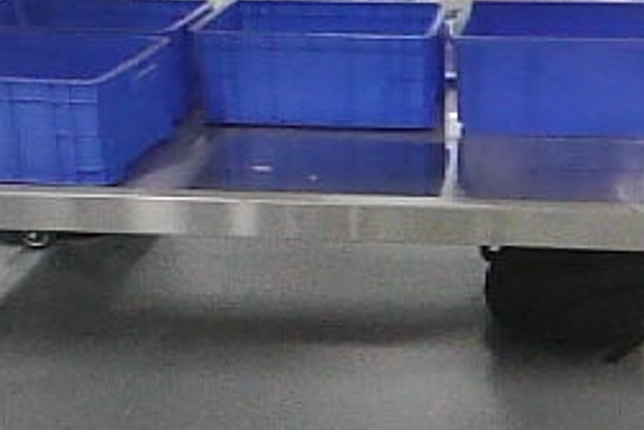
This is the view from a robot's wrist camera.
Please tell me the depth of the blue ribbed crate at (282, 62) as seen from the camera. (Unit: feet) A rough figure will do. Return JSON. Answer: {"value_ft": 7}
